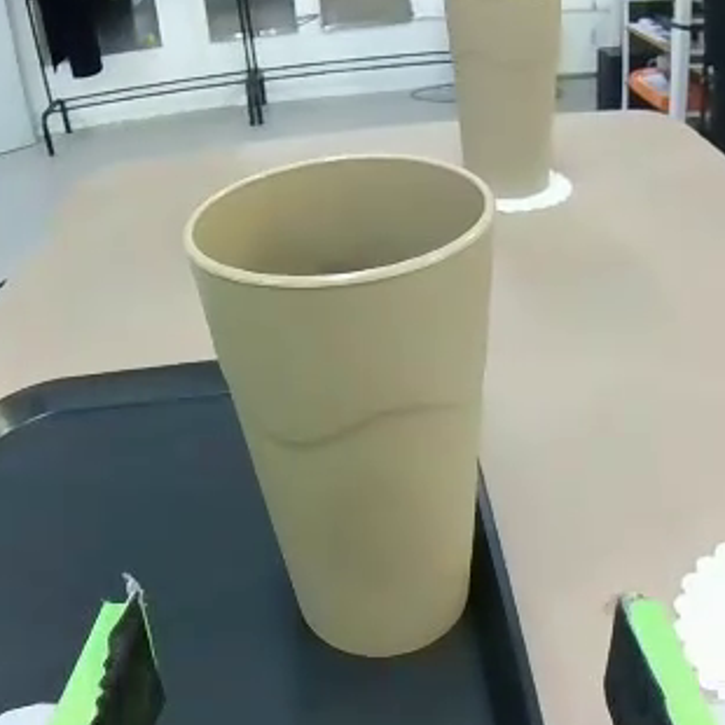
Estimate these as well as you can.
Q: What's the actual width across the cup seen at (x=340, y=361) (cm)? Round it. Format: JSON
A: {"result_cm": 7}
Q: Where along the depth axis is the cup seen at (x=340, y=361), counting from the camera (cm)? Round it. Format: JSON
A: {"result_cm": 21}
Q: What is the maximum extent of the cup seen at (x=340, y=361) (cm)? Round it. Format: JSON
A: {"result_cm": 17}
